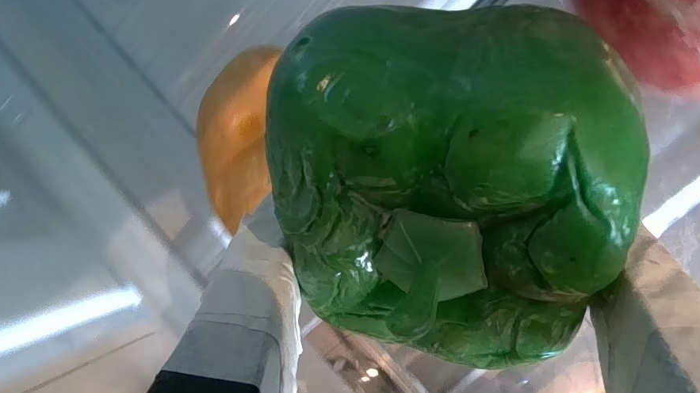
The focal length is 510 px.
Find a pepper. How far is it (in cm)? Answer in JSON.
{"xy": [459, 139], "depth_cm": 8.2}
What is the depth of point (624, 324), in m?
0.09
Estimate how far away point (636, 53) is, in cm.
14.6
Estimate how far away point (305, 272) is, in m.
0.10
